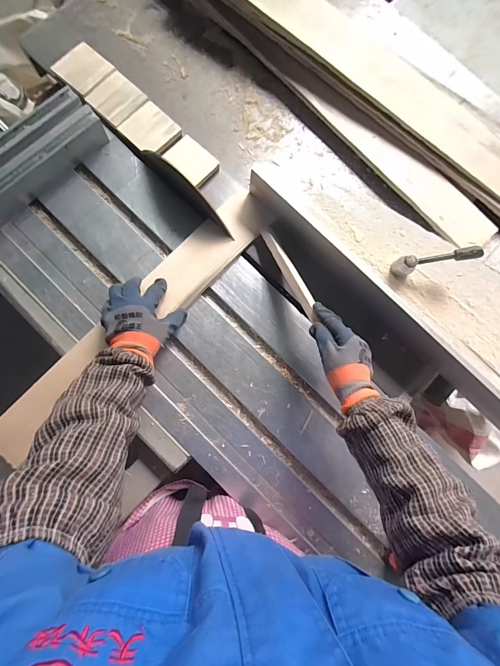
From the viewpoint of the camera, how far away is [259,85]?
2.165ft

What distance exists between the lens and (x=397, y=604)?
230mm

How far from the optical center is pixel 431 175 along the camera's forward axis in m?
0.614

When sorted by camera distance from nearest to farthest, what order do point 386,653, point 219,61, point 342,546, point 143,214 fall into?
point 386,653 → point 342,546 → point 143,214 → point 219,61

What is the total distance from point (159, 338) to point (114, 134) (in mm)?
432

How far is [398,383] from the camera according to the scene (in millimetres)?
591

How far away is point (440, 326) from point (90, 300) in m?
0.612

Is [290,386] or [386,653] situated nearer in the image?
[386,653]

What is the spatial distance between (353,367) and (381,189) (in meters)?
0.401

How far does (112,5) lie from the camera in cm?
68.3

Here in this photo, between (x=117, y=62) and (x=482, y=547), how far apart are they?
3.202 feet

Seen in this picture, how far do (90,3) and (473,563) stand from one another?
114.6cm

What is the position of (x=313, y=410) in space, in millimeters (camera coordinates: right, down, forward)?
(112, 136, 560)

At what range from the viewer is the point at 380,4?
71.3cm

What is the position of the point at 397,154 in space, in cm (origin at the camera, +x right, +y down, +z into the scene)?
(28.8, -34.9, 62.3)

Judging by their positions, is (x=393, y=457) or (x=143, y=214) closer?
(x=393, y=457)

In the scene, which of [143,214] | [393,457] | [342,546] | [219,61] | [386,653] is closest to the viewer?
[386,653]

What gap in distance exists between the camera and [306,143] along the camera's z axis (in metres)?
0.646

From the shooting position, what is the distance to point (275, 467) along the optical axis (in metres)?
0.537

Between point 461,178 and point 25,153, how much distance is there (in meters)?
0.798

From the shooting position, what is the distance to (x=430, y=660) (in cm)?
18.8

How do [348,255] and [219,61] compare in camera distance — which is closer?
[348,255]

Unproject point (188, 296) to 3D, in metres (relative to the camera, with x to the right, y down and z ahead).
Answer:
(-0.110, -0.065, 0.569)
